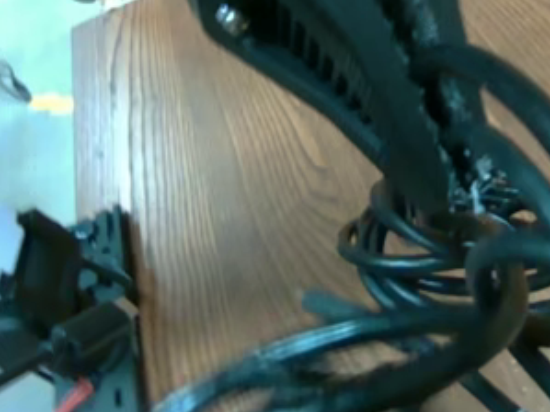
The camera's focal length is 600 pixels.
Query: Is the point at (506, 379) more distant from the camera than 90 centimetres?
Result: No
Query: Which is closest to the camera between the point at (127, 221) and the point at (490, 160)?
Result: The point at (490, 160)
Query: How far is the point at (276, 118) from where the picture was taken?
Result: 63 centimetres
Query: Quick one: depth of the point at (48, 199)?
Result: 204 centimetres
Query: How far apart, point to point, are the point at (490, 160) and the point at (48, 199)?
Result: 208 centimetres
